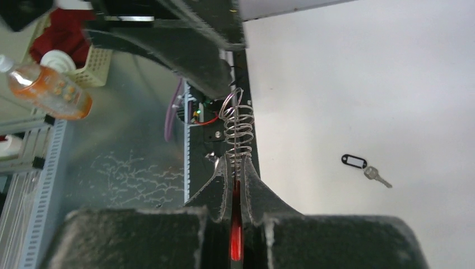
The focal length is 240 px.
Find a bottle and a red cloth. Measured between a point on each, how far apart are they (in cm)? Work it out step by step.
Bottle: pixel (40, 86), depth ≈ 50.8 cm
Red cloth: pixel (61, 37), depth ≈ 67.6 cm
Difference across the image ≈ 19.0 cm
Depth difference = 67.6 - 50.8 = 16.8 cm
Distance = sqrt(difference across the image^2 + depth difference^2) = sqrt(19.0^2 + 16.8^2) = 25.4 cm
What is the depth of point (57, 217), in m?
0.541
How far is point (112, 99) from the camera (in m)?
0.641
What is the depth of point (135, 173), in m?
0.547
